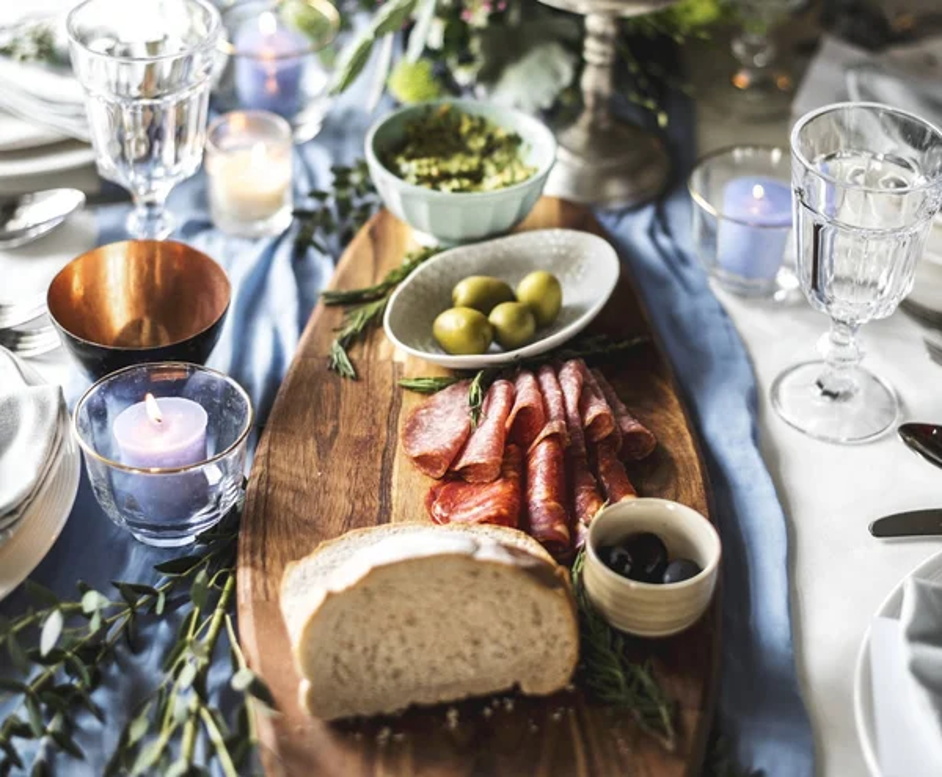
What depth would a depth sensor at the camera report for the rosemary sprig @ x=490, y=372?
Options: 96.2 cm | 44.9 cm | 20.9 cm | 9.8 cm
96.2 cm

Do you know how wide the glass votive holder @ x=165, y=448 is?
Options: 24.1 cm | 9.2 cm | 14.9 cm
9.2 cm

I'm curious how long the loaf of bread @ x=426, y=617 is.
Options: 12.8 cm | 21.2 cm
12.8 cm

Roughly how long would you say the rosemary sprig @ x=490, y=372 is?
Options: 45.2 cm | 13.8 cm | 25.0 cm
13.8 cm

